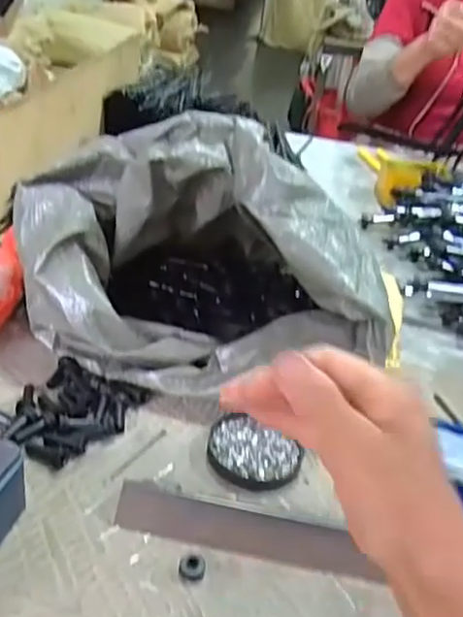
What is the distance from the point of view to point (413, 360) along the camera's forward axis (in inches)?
29.28

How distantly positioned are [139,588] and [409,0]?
5.135 feet

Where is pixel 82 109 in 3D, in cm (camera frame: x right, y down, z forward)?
(-26.7, -35.6, 111.9)

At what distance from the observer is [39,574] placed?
42.3 cm

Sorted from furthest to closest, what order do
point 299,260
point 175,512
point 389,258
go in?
point 389,258 > point 299,260 > point 175,512

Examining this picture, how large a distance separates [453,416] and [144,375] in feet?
1.080

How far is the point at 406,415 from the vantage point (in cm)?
28.0

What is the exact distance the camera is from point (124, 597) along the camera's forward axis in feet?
1.370

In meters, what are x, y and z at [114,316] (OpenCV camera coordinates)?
(-0.111, 0.008, 0.576)

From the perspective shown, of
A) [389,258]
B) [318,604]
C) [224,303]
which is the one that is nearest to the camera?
[318,604]

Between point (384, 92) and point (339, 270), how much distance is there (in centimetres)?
105.4

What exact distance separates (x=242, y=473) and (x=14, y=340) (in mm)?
294

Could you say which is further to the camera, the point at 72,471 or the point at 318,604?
the point at 72,471

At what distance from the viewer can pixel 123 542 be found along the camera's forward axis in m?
0.456

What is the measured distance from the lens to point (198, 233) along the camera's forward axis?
755 millimetres

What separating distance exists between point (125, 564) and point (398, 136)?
1533 mm

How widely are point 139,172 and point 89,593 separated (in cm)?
37.1

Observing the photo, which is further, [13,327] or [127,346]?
[13,327]

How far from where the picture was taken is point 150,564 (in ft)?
1.453

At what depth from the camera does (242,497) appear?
51.6cm

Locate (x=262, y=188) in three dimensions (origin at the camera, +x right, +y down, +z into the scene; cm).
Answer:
(2.6, -10.3, 54.6)

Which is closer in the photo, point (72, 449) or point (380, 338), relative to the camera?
point (72, 449)

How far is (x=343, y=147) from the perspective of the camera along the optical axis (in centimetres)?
142.5
